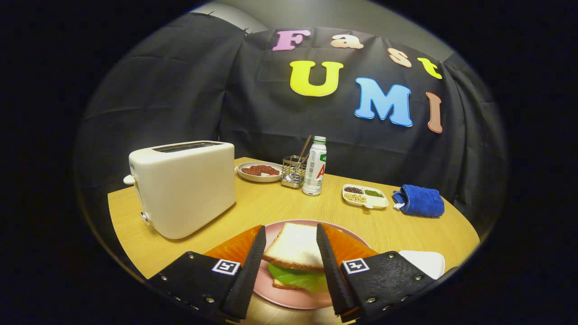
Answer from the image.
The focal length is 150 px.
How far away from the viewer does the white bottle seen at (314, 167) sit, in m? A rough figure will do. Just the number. 0.43
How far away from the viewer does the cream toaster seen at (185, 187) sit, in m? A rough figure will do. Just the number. 0.19
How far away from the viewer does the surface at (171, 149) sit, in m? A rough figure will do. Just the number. 0.20
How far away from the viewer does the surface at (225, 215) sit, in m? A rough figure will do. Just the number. 0.29
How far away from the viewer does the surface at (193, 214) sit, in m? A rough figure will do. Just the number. 0.21
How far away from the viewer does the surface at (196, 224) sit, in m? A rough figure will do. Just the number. 0.21
